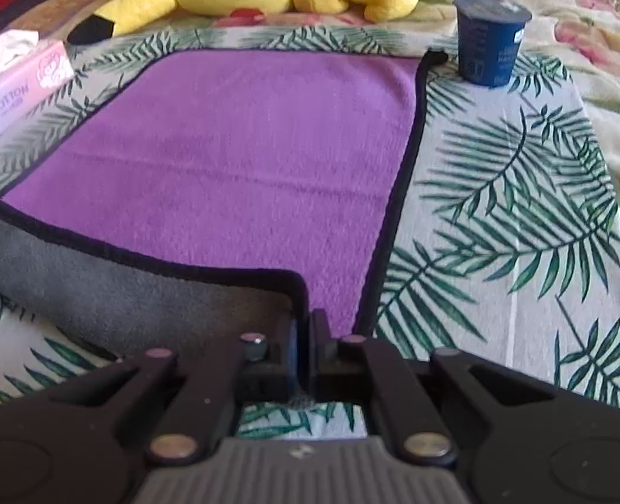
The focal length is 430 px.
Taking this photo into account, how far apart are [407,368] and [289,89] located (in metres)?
0.298

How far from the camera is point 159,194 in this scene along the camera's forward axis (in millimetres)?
269

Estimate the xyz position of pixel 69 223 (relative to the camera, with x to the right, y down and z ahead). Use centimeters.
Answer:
(-16.3, -1.7, 26.0)

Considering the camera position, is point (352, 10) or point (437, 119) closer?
point (437, 119)

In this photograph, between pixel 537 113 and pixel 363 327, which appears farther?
pixel 537 113

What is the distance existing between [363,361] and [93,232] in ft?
0.730

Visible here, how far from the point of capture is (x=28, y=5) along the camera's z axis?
0.662 m

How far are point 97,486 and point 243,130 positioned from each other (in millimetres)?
286

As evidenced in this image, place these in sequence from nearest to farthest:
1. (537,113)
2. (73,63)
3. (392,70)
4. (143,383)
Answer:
(143,383), (537,113), (392,70), (73,63)

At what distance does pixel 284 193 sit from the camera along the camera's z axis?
0.848 feet

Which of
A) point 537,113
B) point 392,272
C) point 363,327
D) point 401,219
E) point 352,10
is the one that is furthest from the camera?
point 352,10

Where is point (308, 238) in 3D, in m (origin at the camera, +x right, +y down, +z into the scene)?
(-0.001, -0.007, 0.235)

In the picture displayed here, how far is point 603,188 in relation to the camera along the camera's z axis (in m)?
0.242

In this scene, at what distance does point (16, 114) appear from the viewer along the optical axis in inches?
14.78

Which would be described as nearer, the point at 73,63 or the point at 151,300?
the point at 151,300

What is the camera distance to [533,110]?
304mm

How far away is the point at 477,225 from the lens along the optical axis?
0.771 ft

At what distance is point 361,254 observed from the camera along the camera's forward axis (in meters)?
0.225

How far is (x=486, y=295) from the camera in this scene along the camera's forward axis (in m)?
0.205

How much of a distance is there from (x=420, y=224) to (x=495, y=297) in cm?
6.1

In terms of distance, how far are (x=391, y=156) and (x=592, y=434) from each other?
0.777 feet

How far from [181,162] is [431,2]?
0.438 m

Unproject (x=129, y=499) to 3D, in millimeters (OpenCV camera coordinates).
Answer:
(-23, 33, 46)
